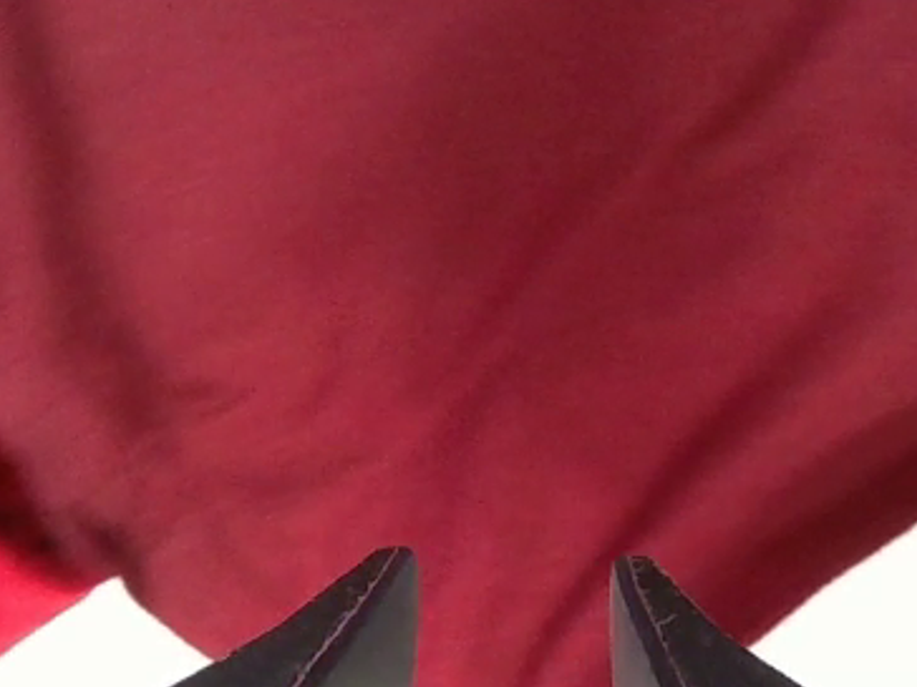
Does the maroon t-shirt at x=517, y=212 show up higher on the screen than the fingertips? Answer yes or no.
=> yes
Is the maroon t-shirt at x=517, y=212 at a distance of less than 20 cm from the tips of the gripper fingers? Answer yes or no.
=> yes
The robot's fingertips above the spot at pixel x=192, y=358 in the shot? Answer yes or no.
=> no
